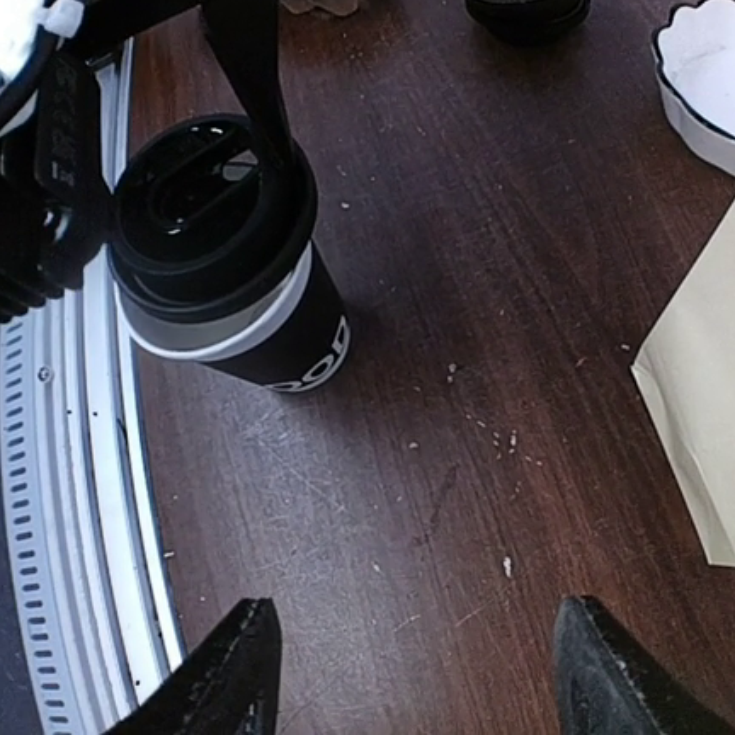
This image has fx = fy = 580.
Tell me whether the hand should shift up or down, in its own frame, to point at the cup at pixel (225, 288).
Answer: up
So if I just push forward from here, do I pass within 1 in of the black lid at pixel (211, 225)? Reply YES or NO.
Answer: NO
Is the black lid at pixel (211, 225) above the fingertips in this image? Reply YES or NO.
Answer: YES
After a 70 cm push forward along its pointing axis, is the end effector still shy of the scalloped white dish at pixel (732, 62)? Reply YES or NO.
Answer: NO
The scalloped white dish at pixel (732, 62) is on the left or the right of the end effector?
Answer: right
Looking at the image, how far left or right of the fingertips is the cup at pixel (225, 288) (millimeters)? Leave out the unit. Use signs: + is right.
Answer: -65
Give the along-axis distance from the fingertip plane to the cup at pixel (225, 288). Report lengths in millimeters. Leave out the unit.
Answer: 119
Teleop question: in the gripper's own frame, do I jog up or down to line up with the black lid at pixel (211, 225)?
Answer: up
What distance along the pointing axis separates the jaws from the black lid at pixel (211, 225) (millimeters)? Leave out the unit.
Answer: 129
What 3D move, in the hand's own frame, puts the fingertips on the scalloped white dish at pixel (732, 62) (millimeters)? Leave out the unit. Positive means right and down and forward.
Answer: [219, -120, 304]
